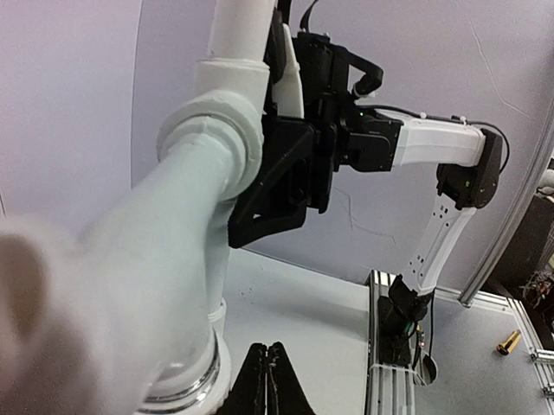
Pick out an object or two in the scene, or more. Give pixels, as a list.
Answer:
- large blurred white mass (147, 225)

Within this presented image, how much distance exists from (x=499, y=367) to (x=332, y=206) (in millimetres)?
606

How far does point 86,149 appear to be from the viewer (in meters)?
0.615

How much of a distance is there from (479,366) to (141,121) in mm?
1075

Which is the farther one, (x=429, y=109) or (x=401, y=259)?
(x=401, y=259)

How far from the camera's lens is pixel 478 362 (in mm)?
504

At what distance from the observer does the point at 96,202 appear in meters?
0.701

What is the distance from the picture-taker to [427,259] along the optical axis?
18.25 inches

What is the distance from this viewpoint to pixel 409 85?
1.769 feet

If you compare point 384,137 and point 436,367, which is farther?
point 436,367

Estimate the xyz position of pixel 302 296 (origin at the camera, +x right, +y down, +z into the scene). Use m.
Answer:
(0.077, 0.222, 0.666)

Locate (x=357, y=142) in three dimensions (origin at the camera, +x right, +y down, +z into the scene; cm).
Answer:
(8.0, -5.5, 25.9)

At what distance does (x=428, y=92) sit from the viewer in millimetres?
533

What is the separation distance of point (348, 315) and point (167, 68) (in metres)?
0.746

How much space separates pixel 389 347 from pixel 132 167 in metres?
0.829

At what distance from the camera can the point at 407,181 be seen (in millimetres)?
631

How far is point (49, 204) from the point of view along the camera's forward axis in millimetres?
538
